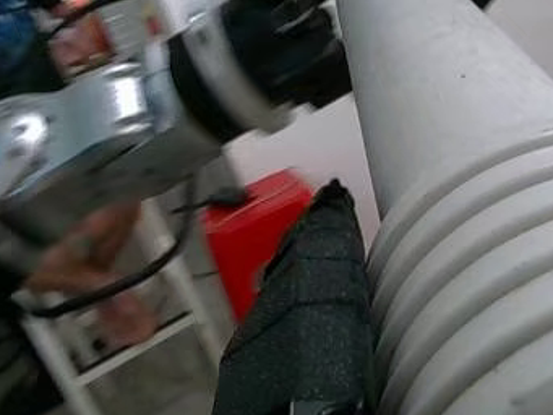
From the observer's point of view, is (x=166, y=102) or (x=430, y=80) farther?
(x=166, y=102)

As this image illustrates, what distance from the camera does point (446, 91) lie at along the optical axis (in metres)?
0.101

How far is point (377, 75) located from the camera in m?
0.131

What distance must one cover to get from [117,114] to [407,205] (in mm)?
197

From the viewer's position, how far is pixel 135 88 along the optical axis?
0.257 m

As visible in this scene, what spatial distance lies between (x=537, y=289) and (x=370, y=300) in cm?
2.0

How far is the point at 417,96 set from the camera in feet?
0.350

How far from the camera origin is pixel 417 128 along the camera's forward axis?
99 mm

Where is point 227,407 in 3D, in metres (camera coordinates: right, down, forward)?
(-0.005, 0.021, 0.071)

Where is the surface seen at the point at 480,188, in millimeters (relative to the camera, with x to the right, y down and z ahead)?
(22, -2, 69)

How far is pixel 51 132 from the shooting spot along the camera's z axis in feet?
0.867

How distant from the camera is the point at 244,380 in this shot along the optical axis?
71 mm

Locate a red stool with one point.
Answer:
(260, 242)

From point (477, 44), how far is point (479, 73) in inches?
0.60

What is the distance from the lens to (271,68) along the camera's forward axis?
0.235 meters

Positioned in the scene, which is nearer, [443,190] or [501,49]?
[443,190]

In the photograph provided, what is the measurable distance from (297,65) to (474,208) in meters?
0.173
